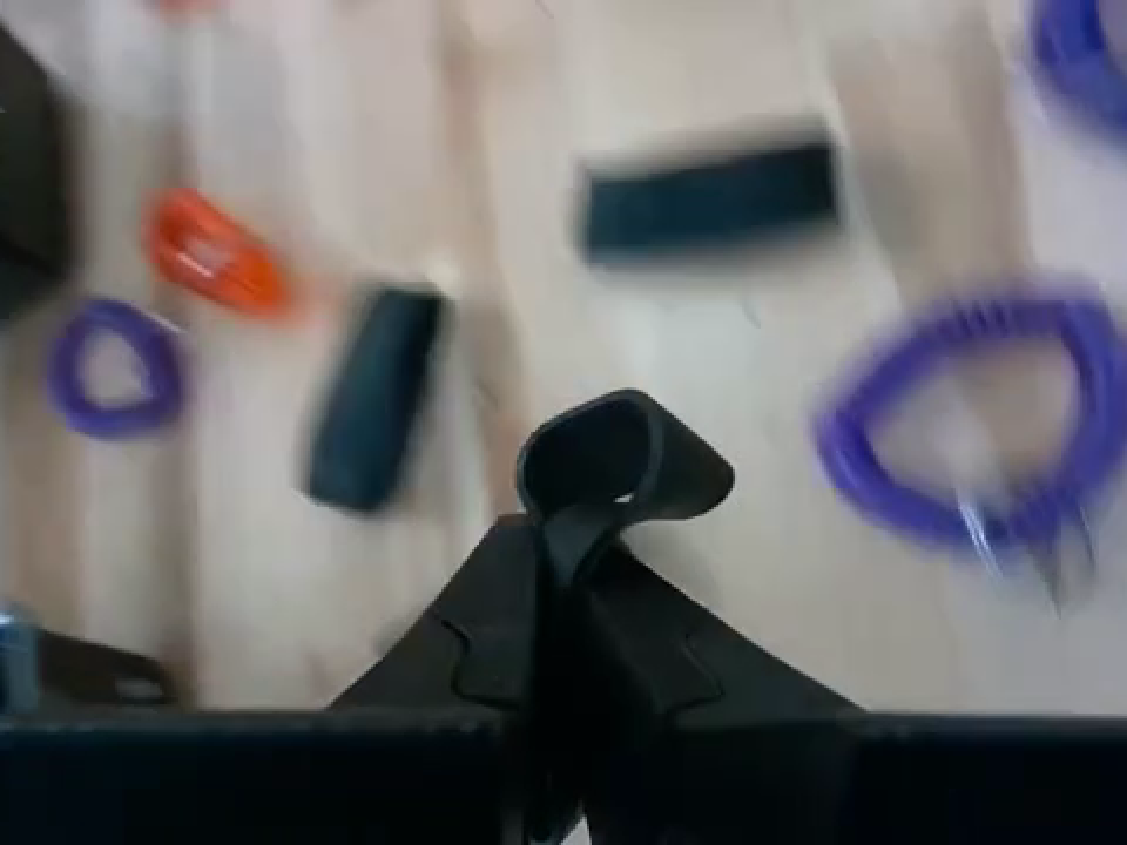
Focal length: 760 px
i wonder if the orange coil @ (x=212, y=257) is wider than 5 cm No
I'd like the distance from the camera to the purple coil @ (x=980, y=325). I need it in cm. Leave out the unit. 14.3
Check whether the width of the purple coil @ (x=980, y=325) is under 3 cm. No
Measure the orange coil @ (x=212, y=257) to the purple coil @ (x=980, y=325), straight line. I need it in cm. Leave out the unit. 18.6
